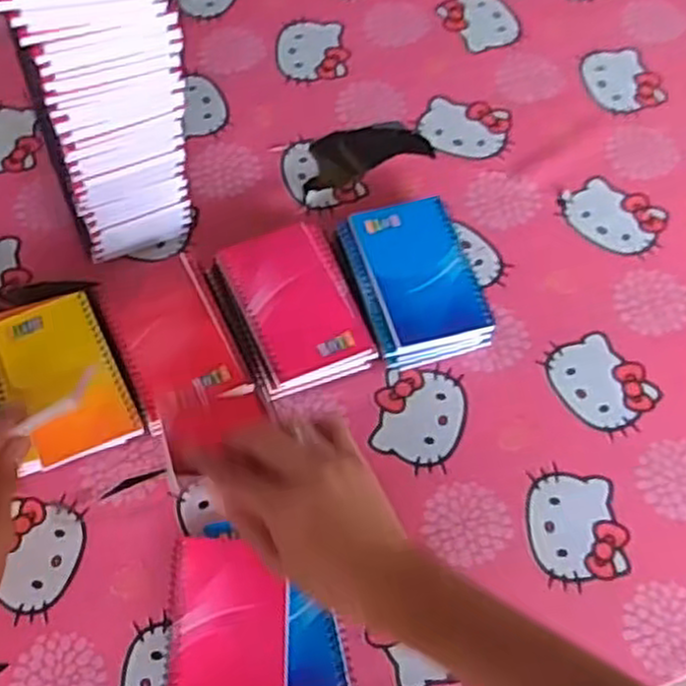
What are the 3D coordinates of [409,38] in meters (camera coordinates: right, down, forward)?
(0.060, -0.313, 0.824)

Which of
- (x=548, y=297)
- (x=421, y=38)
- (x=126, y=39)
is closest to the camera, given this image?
(x=126, y=39)

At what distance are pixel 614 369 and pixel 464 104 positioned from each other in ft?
0.99

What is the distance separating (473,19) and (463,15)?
0.01 metres

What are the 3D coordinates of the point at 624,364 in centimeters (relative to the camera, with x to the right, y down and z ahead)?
(22.6, 2.1, 68.5)

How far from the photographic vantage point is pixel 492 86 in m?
0.81

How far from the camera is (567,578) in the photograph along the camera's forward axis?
59.5cm

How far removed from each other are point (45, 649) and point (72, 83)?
390 millimetres

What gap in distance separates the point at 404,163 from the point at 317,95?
0.12m

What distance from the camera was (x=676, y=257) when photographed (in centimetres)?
74.7

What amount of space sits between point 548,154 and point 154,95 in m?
0.42

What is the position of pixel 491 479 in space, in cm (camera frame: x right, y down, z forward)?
(10.9, 10.9, 61.6)

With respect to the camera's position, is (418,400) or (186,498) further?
(418,400)

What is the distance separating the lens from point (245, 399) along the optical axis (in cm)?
56.6

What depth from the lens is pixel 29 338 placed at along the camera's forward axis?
1.873 ft

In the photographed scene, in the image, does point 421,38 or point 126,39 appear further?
point 421,38

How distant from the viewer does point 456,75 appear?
2.660 feet

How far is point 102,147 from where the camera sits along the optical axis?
530 mm

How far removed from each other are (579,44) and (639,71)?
0.214ft

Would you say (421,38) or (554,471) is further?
(421,38)

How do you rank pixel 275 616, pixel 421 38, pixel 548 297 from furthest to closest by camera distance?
pixel 421 38, pixel 548 297, pixel 275 616

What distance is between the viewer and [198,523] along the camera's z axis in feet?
1.84

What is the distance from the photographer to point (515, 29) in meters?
0.85
